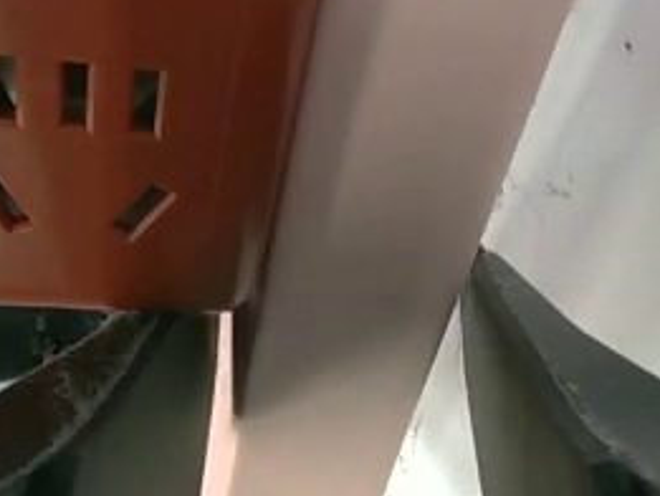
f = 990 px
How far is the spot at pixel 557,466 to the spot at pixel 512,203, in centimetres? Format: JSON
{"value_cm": 11.6}
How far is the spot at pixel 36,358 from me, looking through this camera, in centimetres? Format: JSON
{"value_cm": 44.5}
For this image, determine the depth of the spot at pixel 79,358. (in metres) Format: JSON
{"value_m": 0.103}
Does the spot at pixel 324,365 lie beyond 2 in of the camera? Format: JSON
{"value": true}
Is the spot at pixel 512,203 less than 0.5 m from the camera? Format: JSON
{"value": true}
